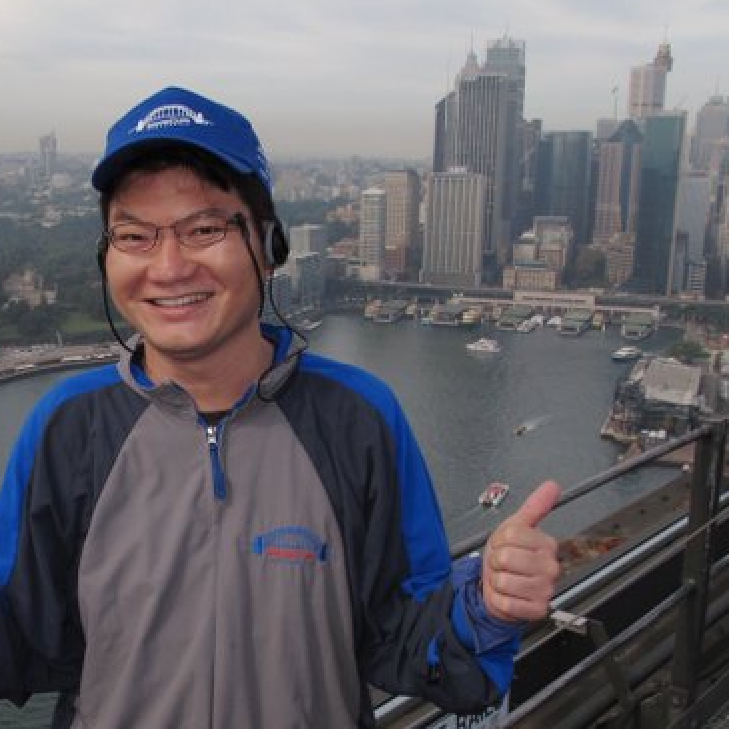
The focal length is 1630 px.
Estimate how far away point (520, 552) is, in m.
1.513
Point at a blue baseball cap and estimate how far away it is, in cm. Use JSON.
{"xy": [182, 130], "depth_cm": 153.8}
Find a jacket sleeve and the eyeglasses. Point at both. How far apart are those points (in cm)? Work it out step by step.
Jacket sleeve: pixel (406, 558), depth ≈ 162.9 cm
Eyeglasses: pixel (180, 228), depth ≈ 161.0 cm
Difference across the image ≈ 39.7 cm
Depth difference = 162.9 - 161.0 = 1.9 cm
Straight-line distance = √(difference across the image² + depth difference²) = √(39.7² + 1.9²) = 39.7 cm
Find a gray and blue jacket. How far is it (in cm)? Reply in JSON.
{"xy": [214, 596], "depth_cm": 156.8}
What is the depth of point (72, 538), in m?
1.650
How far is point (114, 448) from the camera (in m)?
1.628
